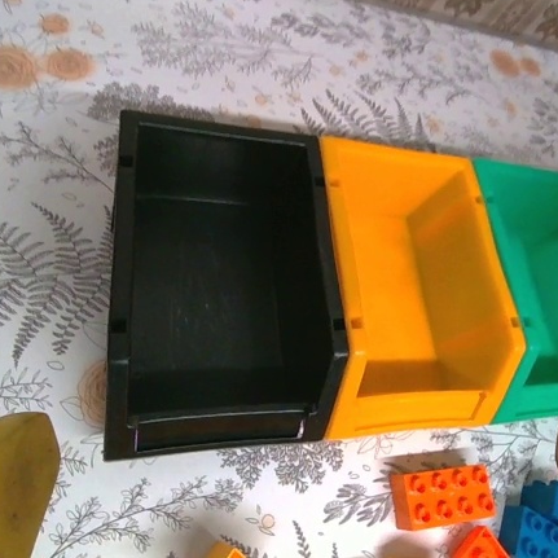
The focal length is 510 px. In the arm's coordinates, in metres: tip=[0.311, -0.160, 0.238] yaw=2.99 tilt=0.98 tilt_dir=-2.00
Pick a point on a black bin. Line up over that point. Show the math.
Black bin: at (218, 426)
Going straight down, the gripper lands at: (156, 484)
Offset right in the image: about 0.024 m
Offset up in the image: about 0.027 m
Image right, in the arm's axes = (cos(yaw), sin(yaw)) = (cos(2.99), sin(2.99)) = (-0.989, 0.151)
Image up, in the arm's axes = (-sin(yaw), cos(yaw)) = (-0.151, -0.989)
Move = offset right * image right + offset up * image up = 0.024 * (-0.989, 0.151) + 0.027 * (-0.151, -0.989) = (-0.028, -0.023) m
Target = tip + move = (0.311, -0.160) + (-0.028, -0.023) = (0.283, -0.183) m
Distance to move = sqrt((-0.028)^2 + (-0.023)^2) = 0.036 m
Lined up before the move (within 0.02 m)? 0.036 >= 0.02, so no
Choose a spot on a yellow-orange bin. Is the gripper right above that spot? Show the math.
Yellow-orange bin: at (422, 405)
Going straight down, the gripper lands at: (156, 484)
Offset right in the image: about 0.149 m
Offset up in the image: about 0.043 m
Image right, in the arm's axes = (cos(yaw), sin(yaw)) = (cos(2.99), sin(2.99)) = (-0.989, 0.151)
Image up, in the arm's axes = (-sin(yaw), cos(yaw)) = (-0.151, -0.989)
Move = offset right * image right + offset up * image up = 0.149 * (-0.989, 0.151) + 0.043 * (-0.151, -0.989) = (-0.154, -0.020) m
Target = tip + move = (0.311, -0.160) + (-0.154, -0.020) = (0.157, -0.180) m
Distance to move = sqrt((-0.154)^2 + (-0.020)^2) = 0.155 m
Lined up (within 0.02 m)? 0.155 >= 0.02, so no
